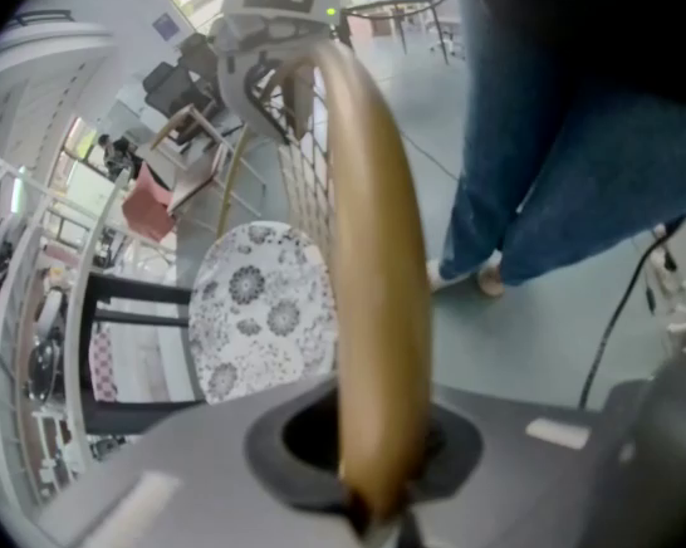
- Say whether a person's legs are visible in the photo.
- Yes, they are.
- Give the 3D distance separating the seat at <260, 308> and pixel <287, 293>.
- 7.0 centimeters.
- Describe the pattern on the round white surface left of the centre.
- Grey floral pattern
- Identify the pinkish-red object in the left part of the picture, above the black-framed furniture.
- It looks like a pinkish-red chair.
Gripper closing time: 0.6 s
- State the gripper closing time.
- The gripper closing time is 0.6 s.
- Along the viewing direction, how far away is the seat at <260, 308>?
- 37.2 centimeters.
